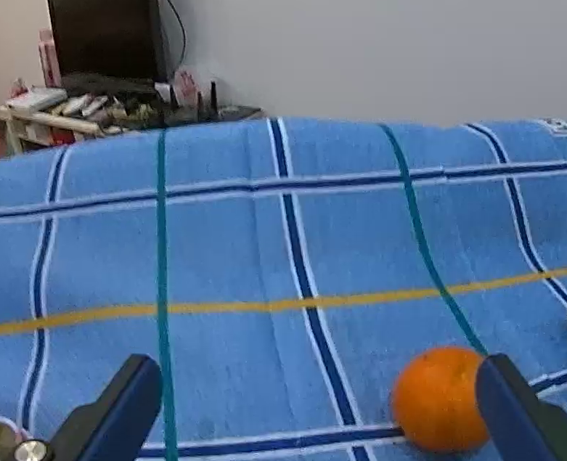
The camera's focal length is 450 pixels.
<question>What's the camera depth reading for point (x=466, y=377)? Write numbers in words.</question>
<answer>One hundred fifty-four millimetres.</answer>
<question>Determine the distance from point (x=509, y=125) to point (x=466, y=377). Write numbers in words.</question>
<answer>Two hundred twenty-four millimetres.</answer>
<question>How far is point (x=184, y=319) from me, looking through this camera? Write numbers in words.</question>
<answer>Two hundred twenty millimetres.</answer>
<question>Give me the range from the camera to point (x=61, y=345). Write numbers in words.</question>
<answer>Two hundred eleven millimetres.</answer>
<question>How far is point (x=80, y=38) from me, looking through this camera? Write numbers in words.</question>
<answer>One thousand six hundred ninety millimetres.</answer>
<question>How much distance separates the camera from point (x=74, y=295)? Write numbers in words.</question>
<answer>Two hundred twenty-eight millimetres.</answer>
